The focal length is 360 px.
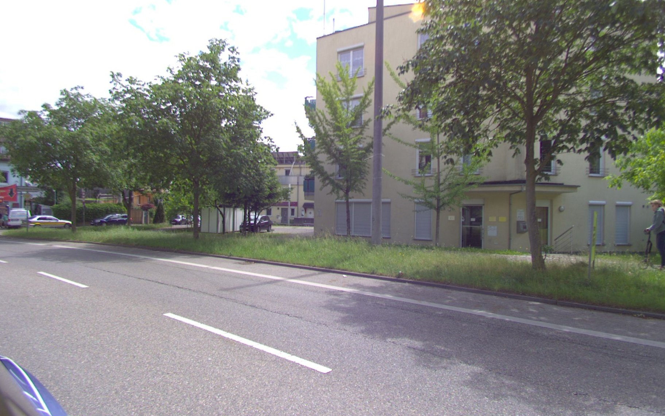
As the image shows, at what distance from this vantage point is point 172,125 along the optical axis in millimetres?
13002

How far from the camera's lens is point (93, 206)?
4046 cm

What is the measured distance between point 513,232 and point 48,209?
4482 cm

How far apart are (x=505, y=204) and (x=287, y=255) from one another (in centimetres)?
1112

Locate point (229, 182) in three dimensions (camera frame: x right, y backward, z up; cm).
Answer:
(-506, -1778, 122)

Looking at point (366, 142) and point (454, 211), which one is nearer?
point (454, 211)

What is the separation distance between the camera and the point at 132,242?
16.5 meters

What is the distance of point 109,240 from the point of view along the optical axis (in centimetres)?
1773

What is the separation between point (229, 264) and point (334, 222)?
11.4 meters

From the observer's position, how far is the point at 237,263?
11306 mm

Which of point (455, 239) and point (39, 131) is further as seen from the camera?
point (39, 131)

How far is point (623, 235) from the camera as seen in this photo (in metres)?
18.4

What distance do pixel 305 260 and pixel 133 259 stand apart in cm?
570

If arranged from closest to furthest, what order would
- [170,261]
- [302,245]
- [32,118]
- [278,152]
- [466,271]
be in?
[466,271] < [170,261] < [302,245] < [278,152] < [32,118]

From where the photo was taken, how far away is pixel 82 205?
3987cm

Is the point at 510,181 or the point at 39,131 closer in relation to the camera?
the point at 510,181

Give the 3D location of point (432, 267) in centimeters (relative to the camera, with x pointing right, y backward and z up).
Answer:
(240, -890, -140)

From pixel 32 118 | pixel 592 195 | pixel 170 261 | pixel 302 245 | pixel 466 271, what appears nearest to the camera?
pixel 466 271

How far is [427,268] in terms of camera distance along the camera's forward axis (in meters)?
8.95

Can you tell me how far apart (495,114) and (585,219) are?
12266 millimetres

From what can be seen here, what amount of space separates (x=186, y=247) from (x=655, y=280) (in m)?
13.8

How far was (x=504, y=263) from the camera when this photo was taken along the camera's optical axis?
8.84 m

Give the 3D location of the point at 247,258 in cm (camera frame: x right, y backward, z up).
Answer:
(-281, -1189, -162)
